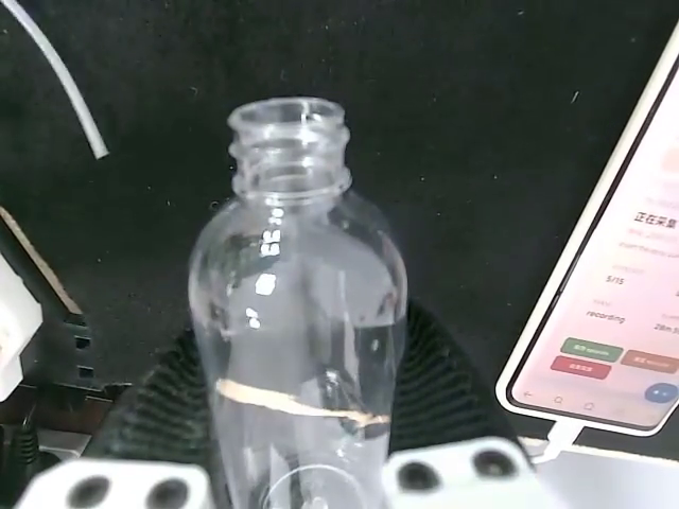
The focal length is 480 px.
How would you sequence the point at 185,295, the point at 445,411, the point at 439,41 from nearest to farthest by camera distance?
1. the point at 445,411
2. the point at 439,41
3. the point at 185,295

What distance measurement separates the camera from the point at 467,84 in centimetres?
15.7

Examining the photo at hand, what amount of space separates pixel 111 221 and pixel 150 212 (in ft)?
0.054

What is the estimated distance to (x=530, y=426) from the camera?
8.71 inches

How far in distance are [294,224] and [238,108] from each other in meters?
0.078

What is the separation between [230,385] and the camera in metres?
0.106

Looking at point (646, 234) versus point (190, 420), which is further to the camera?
point (646, 234)

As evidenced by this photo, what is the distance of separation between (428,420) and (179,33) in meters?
0.137

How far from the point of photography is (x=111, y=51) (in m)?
0.158

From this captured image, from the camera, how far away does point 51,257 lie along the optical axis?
7.85 inches

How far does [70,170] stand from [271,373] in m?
0.125

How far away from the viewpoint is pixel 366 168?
6.79 inches

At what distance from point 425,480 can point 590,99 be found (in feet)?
0.449

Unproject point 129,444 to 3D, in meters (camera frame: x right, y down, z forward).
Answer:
(-0.035, 0.034, 0.084)

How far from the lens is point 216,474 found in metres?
0.084

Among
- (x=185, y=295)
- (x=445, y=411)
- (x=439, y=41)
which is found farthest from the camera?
(x=185, y=295)

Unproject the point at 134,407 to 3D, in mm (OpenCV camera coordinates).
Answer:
(-38, 30, 92)

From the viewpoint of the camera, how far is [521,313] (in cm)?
19.8

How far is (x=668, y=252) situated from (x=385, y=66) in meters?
0.121

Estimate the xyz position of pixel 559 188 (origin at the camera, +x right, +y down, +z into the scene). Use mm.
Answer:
(80, -22, 172)

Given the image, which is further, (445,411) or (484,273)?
(484,273)

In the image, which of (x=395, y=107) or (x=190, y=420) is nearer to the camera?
(x=190, y=420)

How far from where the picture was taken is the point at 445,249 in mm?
186
